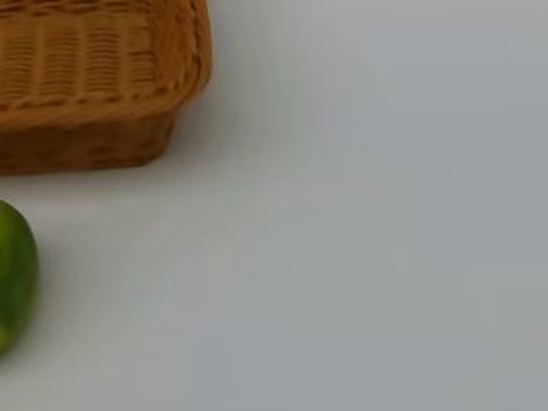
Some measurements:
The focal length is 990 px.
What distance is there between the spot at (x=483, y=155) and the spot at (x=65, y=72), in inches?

9.8 in

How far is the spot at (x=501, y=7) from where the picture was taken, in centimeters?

64.7 cm

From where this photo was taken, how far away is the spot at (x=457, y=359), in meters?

0.452 m

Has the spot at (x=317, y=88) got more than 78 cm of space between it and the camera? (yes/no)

no

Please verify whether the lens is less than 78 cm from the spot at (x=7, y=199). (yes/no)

yes

